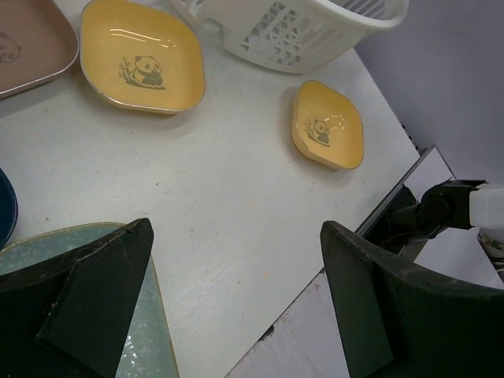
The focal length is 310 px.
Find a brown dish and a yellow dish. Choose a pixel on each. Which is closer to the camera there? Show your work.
Brown dish: at (39, 42), depth ≈ 33.3 cm
Yellow dish: at (142, 61), depth ≈ 39.4 cm
Comparison: 33.3 < 39.4
Closer: brown dish
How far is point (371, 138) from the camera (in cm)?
60.7
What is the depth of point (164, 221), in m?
0.353
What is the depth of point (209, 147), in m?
0.412
